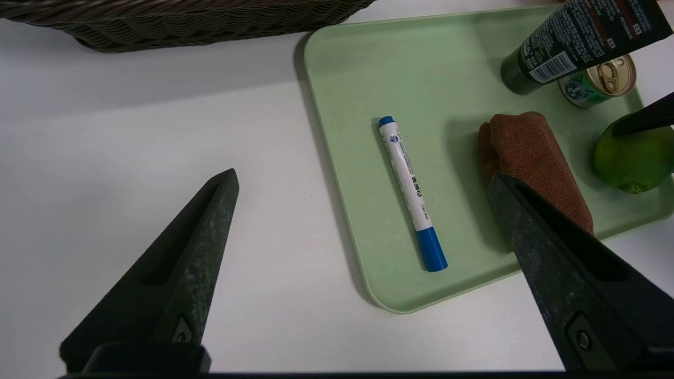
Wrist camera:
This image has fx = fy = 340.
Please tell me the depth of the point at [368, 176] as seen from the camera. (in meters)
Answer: 0.308 meters.
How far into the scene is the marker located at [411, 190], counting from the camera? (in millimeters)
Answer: 298 millimeters.
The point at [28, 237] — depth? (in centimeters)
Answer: 24.2 centimeters.
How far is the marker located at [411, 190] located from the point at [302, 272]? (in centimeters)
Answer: 11.7 centimeters.
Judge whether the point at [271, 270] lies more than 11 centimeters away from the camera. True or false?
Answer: True.
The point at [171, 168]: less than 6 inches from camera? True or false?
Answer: False.
